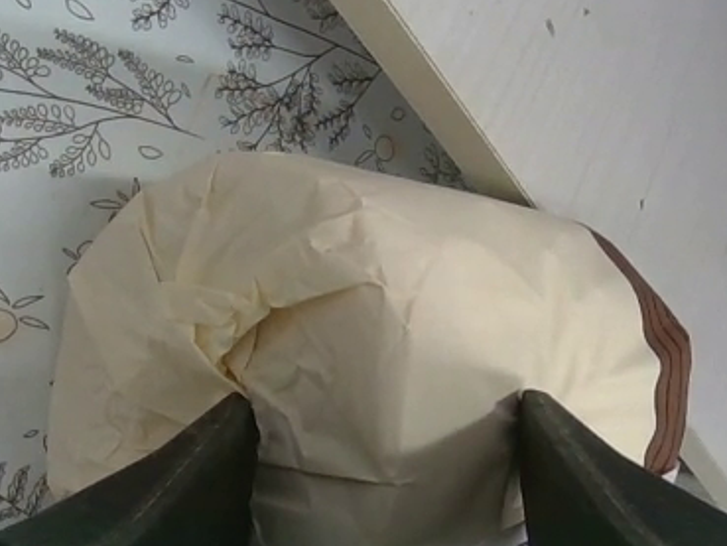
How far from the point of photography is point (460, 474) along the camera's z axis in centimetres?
13.3

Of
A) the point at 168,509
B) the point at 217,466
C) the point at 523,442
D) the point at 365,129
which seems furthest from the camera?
the point at 365,129

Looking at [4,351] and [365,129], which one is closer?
[4,351]

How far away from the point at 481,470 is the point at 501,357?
0.067ft

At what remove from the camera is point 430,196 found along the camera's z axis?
0.490 ft

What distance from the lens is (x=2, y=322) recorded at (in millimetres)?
180

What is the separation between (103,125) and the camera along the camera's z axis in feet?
0.639

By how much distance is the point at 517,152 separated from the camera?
20.5 cm

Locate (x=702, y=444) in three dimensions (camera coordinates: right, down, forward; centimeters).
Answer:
(13.8, 7.0, 30.6)

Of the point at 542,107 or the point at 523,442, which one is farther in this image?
the point at 542,107

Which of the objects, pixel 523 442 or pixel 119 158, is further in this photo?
pixel 119 158

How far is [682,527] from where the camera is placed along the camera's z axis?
0.081m

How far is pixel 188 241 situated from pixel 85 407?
42mm

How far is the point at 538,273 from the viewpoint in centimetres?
15.5

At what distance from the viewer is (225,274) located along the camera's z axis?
0.461ft

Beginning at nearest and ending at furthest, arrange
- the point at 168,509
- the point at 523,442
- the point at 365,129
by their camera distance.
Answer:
the point at 168,509 < the point at 523,442 < the point at 365,129

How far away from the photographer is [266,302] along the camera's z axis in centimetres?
13.6

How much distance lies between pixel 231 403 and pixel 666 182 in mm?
192

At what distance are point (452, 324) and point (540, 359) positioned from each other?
0.024 m

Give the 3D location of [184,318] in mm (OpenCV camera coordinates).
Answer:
(-32, 8, 142)

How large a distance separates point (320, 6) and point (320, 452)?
15.7 centimetres

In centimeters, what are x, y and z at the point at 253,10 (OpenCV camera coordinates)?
(-3.1, -7.4, 22.4)

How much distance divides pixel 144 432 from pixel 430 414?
0.190 ft
